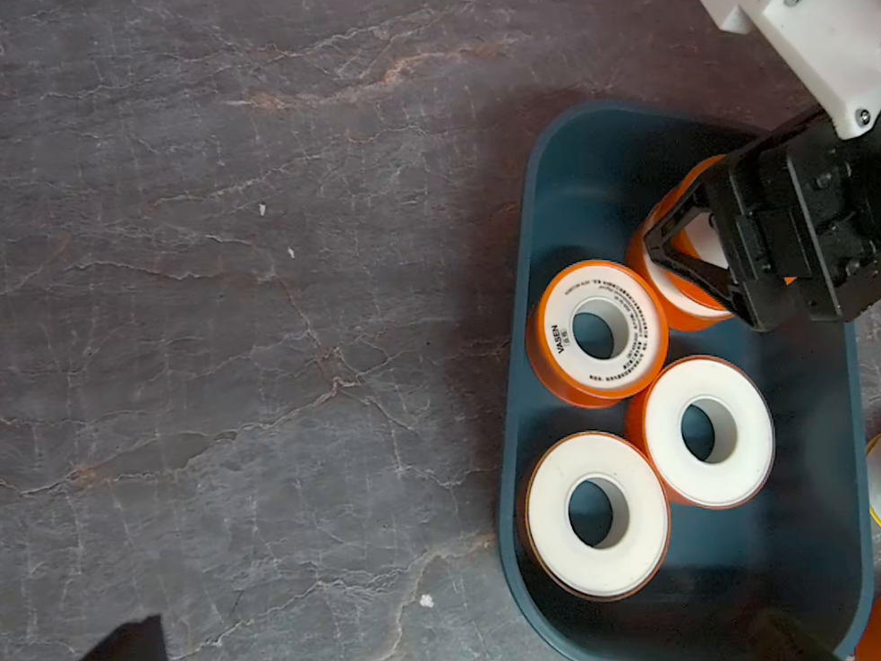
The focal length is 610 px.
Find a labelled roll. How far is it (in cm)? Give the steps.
Location: (605, 569)
Edge pixels: (545, 568), (649, 464)
Apparent size = √((649 - 545)² + (568 - 464)²) = 147 px
Real size ≈ 6.9 cm
Distance from the camera = focal length · real size / apparent size = 610 · 6.9 / 147 = 28.6 cm
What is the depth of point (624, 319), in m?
0.321
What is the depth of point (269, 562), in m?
0.289
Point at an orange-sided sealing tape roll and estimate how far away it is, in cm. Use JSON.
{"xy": [599, 289], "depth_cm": 32.2}
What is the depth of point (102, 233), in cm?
32.2
